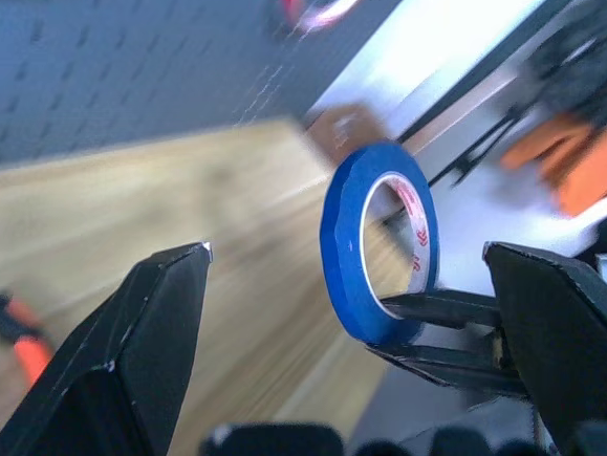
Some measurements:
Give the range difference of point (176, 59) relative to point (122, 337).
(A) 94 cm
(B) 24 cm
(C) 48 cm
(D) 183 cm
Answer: (B)
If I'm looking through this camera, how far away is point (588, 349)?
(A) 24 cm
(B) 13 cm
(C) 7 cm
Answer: (C)
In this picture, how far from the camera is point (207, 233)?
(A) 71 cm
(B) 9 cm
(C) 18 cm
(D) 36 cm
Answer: (D)
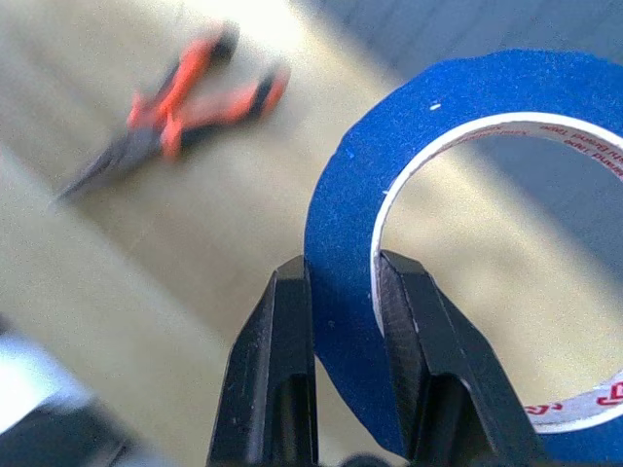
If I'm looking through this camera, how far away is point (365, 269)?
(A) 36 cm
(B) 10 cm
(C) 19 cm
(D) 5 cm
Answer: (B)
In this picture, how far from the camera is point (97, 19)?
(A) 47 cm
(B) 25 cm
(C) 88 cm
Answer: (B)
